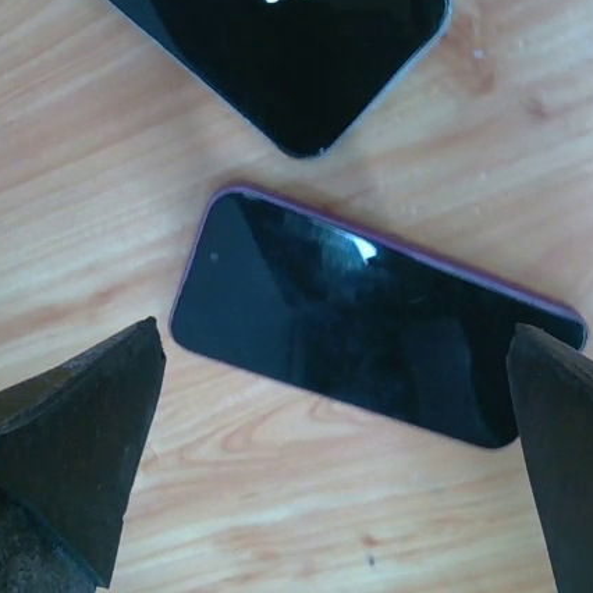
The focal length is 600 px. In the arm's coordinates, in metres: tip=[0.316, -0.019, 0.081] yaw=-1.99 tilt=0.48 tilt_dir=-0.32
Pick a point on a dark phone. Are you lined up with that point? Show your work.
Dark phone: at (315, 304)
Where the gripper would land: (345, 240)
Gap right in the image ≈ -0.011 m
Gap up in the image ≈ -0.026 m
Image right, in the arm's axes = (cos(yaw), sin(yaw)) = (cos(-1.99), sin(-1.99)) = (-0.407, -0.913)
Image up, in the arm's axes = (-sin(yaw), cos(yaw)) = (0.913, -0.407)
Move = gap right × image right + gap up × image up = -0.011 × (-0.407, -0.913) + (-0.026) × (0.913, -0.407) = (-0.019, 0.021) m
Goal = tip + move = (0.316, -0.019) + (-0.019, 0.021) = (0.297, 0.002) m
Length of the move = √((-0.019)² + 0.021²) = 0.028 m
Lined up (within 0.02 m)? 0.028 ≥ 0.02, so no
